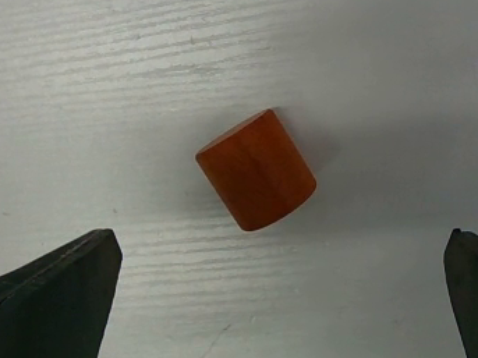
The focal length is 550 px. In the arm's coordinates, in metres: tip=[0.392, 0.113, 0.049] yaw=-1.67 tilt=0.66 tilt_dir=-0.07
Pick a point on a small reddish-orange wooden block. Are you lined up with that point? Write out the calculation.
Small reddish-orange wooden block: pixel (252, 165)
Going straight down, the gripper lands at: (281, 221)
Offset right in the picture ≈ -0.009 m
Offset up in the picture ≈ 0.018 m
Picture right, in the arm's axes = (cos(yaw), sin(yaw)) = (cos(-1.67), sin(-1.67)) = (-0.099, -0.995)
Picture up, in the arm's axes = (-sin(yaw), cos(yaw)) = (0.995, -0.099)
Move = offset right * picture right + offset up * picture up = -0.009 * (-0.099, -0.995) + 0.018 * (0.995, -0.099) = (0.019, 0.007) m
Target = tip + move = (0.392, 0.113) + (0.019, 0.007) = (0.411, 0.120) m
Distance to move = sqrt(0.019^2 + 0.007^2) = 0.02025 m
Lined up (within 0.02 m)? 0.02025 >= 0.02, so no
